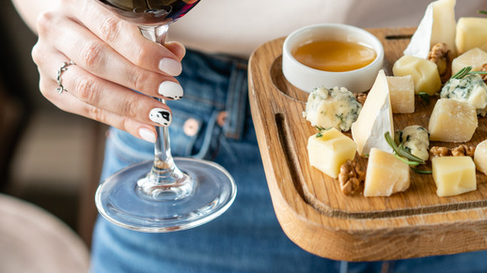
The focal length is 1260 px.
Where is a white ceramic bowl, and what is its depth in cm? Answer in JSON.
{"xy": [324, 76], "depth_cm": 83.1}
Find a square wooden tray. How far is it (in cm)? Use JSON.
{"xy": [421, 205], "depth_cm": 73.0}
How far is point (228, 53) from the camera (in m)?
0.936
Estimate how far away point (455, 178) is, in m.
0.735
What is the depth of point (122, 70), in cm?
76.2
